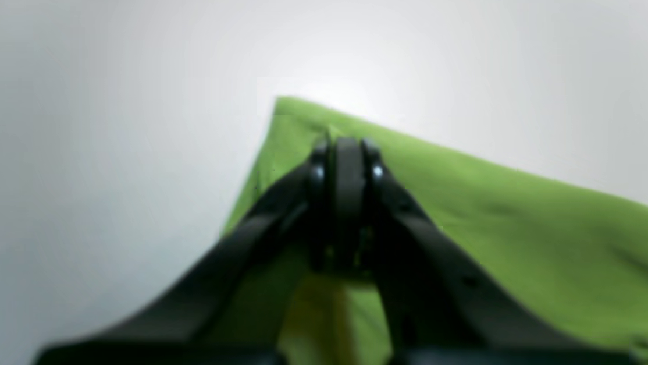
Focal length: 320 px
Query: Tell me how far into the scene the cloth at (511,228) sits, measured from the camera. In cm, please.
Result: 15.1
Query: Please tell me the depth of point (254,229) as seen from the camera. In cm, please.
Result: 7.7
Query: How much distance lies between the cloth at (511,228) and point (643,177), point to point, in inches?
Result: 3.9
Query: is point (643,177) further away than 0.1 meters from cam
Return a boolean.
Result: true
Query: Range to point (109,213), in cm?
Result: 15.1
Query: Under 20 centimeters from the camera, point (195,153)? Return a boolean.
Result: true
